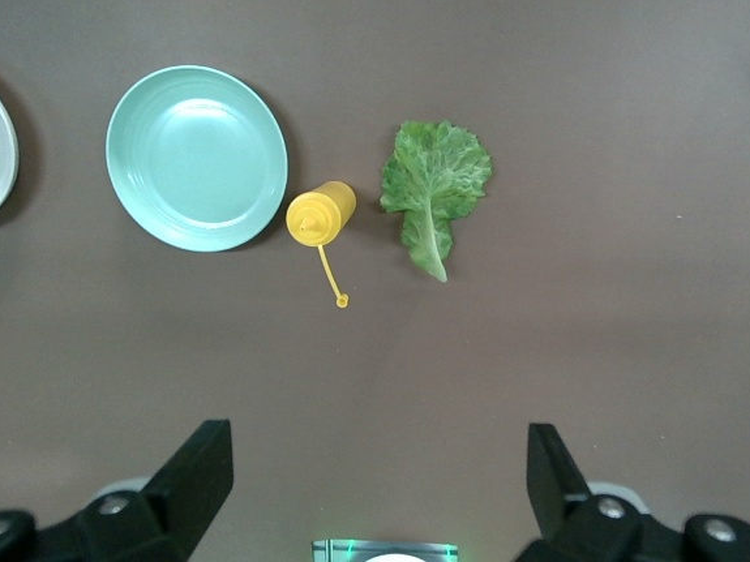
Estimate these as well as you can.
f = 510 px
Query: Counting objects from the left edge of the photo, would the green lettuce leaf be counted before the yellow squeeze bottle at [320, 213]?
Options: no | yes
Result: no
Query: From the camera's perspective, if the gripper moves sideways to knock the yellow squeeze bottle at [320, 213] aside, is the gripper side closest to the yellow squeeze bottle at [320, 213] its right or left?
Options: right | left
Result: left
